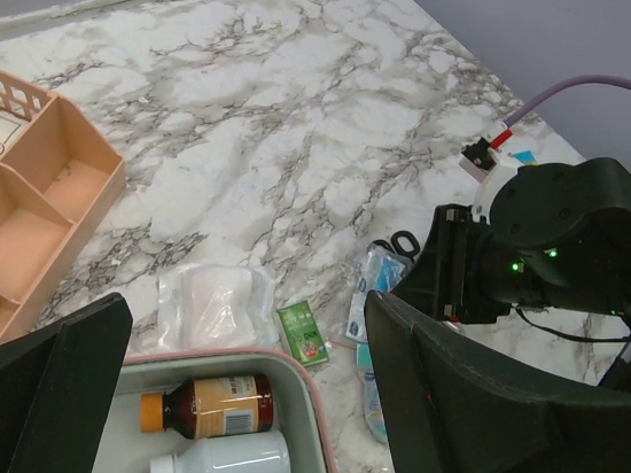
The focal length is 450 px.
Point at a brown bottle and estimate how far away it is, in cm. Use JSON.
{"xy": [216, 406], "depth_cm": 33.3}
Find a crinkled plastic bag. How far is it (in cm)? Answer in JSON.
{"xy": [213, 305], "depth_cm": 39.2}
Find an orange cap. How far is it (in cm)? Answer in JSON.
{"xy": [153, 424], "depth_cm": 32.9}
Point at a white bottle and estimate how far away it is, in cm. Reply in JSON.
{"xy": [242, 466], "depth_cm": 31.9}
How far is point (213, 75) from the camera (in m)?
0.56
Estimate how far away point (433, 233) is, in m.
0.40
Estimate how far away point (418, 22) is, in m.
0.72
